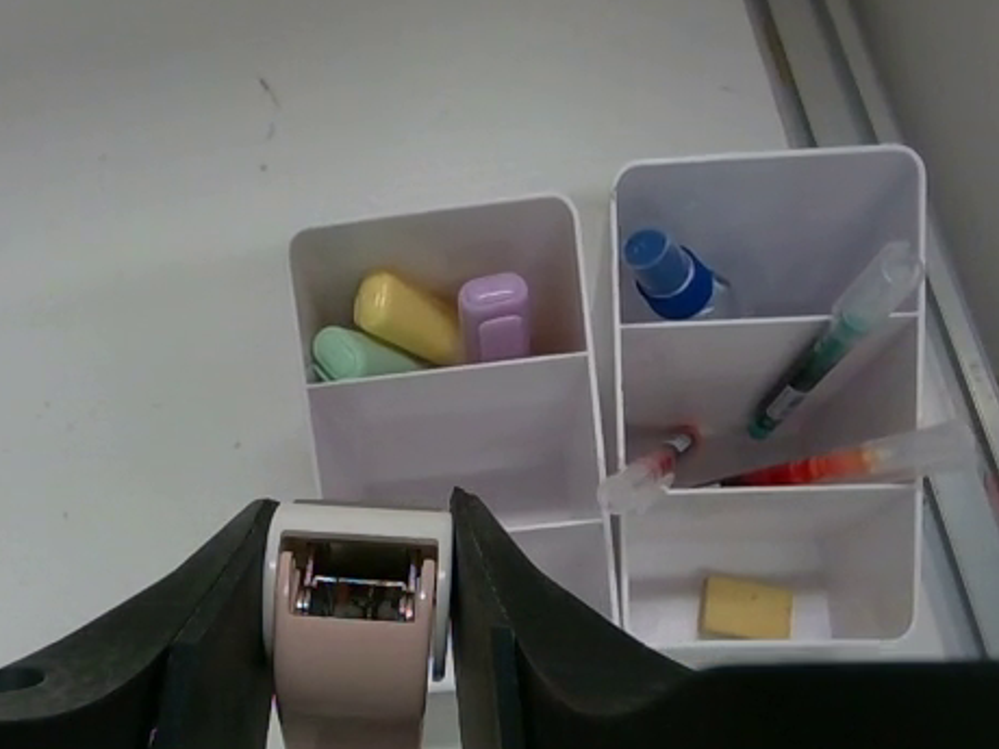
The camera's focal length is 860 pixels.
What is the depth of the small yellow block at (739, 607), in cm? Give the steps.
True span ≈ 3.3 cm
Edges: (703, 605), (791, 611)
Span in the image = √((791 − 703)² + (611 − 605)²) = 88 px
Distance = focal length × true span ÷ span in the image = 860 × 3.3 ÷ 88 = 32.2 cm
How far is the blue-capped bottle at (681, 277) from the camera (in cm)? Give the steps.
True span ≈ 2.1 cm
Edges: (655, 309), (697, 259)
Span in the image = √((697 − 655)² + (309 − 259)²) = 65 px
Distance = focal length × true span ÷ span in the image = 860 × 2.1 ÷ 65 = 27.8 cm
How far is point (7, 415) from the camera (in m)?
0.42
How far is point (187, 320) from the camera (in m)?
0.43
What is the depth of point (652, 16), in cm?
45.6
